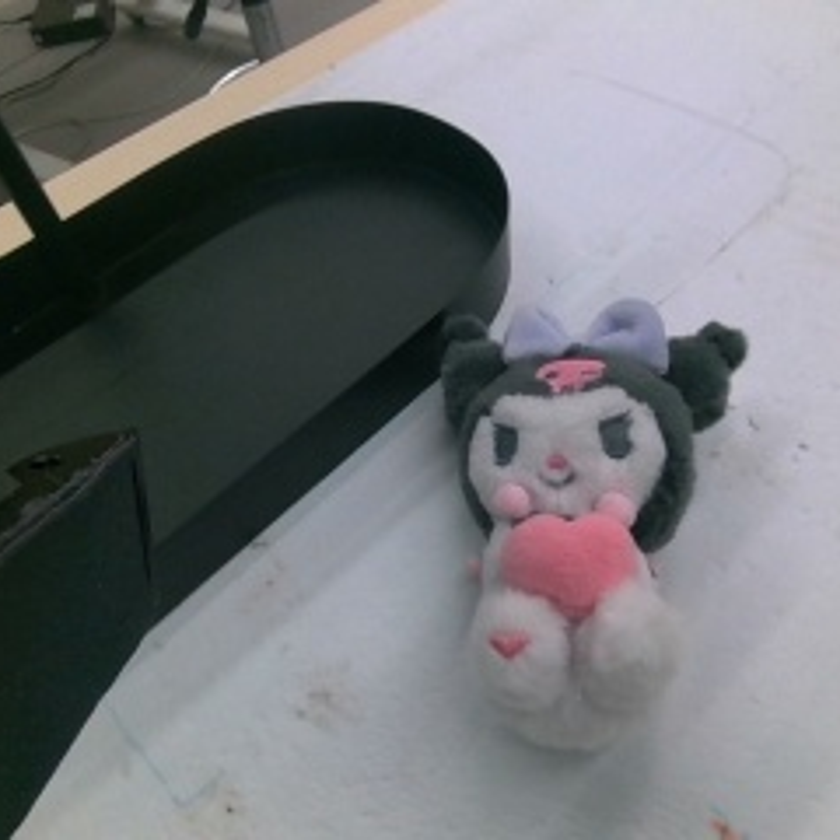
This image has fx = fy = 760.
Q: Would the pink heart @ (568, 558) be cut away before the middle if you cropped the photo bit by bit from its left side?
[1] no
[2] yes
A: 1
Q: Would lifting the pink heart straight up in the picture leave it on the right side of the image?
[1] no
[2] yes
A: 2
